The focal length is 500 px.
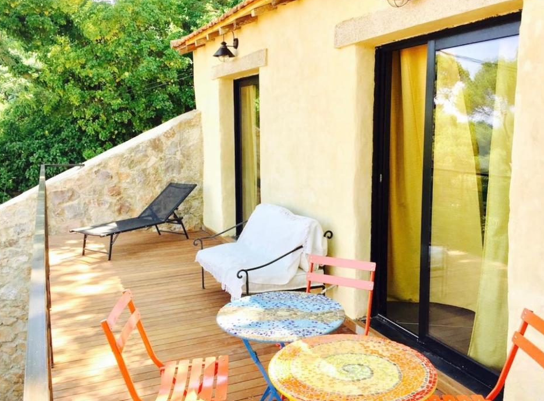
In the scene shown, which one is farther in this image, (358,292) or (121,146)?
(121,146)

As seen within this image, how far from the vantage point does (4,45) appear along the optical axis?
10543mm

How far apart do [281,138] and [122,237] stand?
11.5ft

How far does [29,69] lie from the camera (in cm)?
1113

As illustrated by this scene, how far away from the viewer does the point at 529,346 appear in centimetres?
215

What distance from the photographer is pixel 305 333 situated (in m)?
2.52

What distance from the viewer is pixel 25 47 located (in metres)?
11.3

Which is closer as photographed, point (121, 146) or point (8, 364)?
point (8, 364)

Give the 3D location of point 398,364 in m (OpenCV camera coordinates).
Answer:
(0.54, 0.69, 2.14)

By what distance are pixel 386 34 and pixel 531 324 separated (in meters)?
2.22

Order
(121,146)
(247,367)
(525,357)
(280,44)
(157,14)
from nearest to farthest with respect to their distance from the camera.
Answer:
(525,357) → (247,367) → (280,44) → (121,146) → (157,14)

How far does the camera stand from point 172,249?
6991 millimetres

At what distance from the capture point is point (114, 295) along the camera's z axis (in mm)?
5198

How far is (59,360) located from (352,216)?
248 cm

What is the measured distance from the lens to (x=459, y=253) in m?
3.37

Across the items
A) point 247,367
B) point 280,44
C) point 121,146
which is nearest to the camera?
point 247,367

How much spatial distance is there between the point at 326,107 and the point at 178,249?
3451 mm

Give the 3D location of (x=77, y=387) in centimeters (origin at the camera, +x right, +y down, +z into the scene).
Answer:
(-129, 124, 338)

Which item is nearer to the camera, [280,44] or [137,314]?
[137,314]

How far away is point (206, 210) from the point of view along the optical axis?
319 inches

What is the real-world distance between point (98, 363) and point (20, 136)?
1029cm

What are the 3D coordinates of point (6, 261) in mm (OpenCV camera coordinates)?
(-3572, 826, 6874)

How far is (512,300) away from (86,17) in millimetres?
10508
